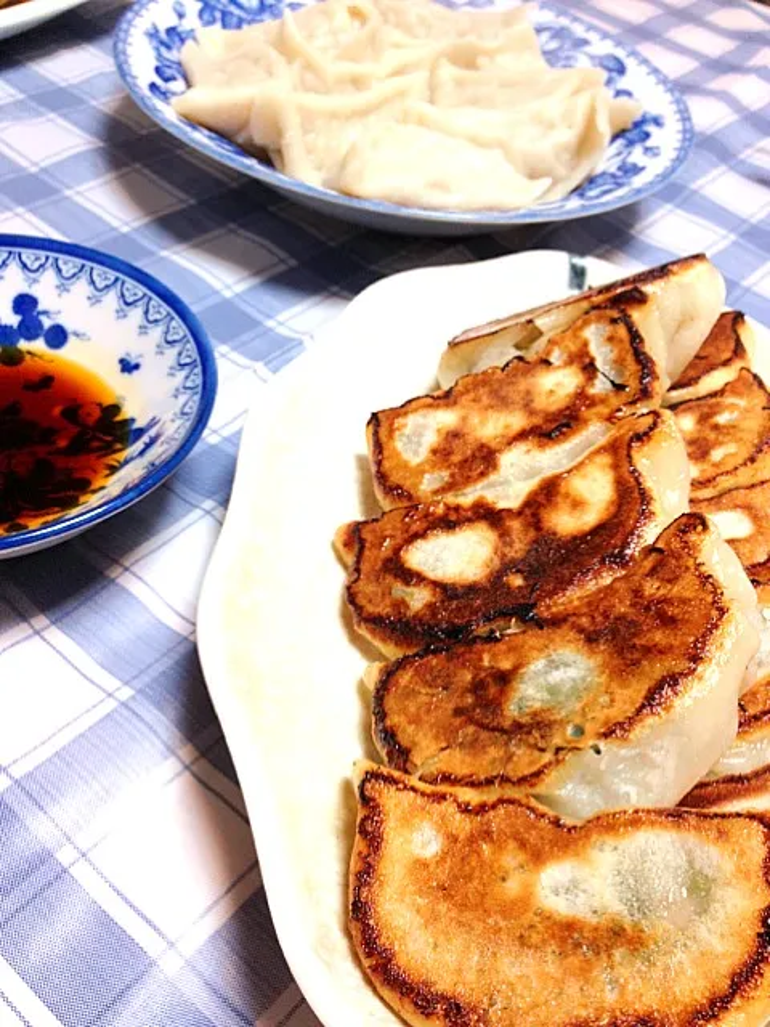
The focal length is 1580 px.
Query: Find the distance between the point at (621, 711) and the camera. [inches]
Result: The camera is 12.8 inches from the point at (621, 711).
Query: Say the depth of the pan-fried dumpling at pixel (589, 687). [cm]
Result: Its depth is about 33.3 centimeters.
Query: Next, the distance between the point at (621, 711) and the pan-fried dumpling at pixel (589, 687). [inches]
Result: Looks like 0.4 inches.
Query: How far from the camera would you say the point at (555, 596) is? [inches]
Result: About 14.0 inches from the camera.
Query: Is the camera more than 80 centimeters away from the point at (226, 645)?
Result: No.
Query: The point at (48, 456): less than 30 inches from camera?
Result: Yes.
